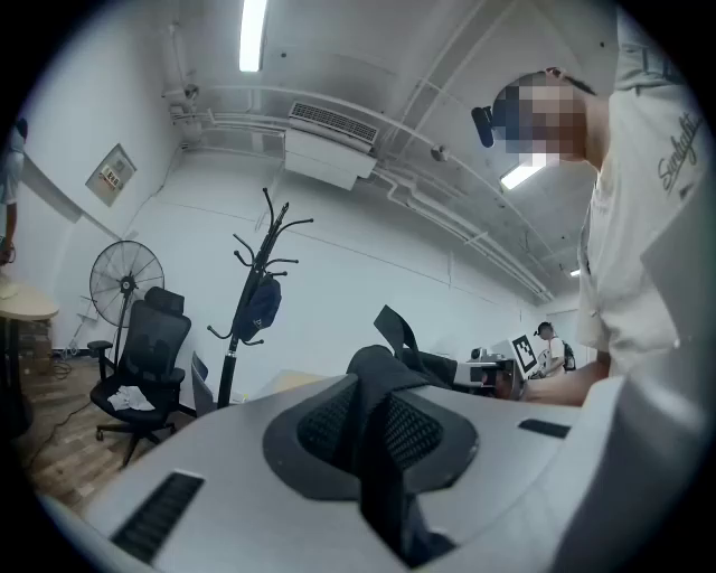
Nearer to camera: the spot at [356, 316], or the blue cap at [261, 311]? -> The blue cap at [261, 311] is closer to the camera.
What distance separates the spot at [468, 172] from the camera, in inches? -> Estimated at 78.5 in.
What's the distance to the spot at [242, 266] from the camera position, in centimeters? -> The camera is 151.2 cm from the spot at [242, 266].
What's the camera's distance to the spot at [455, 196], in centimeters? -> The depth is 205.4 cm.
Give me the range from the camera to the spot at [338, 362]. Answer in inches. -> Around 62.5 in.
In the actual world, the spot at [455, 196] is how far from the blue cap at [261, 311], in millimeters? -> Best guess: 2670 mm.
